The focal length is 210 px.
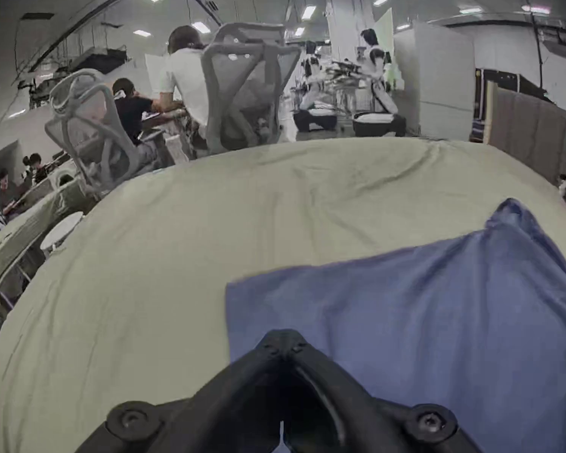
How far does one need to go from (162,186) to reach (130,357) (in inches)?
23.21

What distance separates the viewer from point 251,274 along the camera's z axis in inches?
10.79

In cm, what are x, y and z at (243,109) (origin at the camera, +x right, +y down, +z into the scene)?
(-18.1, -54.5, 89.5)

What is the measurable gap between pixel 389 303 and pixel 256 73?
945mm

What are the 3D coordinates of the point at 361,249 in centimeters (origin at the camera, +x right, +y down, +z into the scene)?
(11.0, 3.1, 28.6)

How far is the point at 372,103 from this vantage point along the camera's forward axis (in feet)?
8.792

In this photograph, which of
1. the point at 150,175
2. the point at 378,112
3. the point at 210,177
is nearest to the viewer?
the point at 210,177

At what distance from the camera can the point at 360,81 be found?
2620 millimetres

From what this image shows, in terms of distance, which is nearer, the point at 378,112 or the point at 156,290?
the point at 156,290

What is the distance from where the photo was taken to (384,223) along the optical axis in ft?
1.080

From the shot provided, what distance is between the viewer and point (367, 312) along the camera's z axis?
20.0 centimetres

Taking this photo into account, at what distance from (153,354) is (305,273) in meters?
0.206

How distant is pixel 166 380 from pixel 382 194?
1.508 feet

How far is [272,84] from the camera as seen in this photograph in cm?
84.4

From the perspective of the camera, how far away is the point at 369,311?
20.0cm

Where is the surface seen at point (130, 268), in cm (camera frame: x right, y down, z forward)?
(-27.0, 7.1, 31.4)

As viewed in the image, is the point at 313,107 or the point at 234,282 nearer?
the point at 234,282

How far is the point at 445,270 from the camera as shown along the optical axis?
0.215m

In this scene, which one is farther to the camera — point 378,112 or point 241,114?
point 378,112

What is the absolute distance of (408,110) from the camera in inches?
102.21

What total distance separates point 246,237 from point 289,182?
0.207m

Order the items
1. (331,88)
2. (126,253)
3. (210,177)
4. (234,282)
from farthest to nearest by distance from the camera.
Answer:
(331,88)
(210,177)
(126,253)
(234,282)

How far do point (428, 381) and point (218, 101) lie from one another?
104.9 centimetres
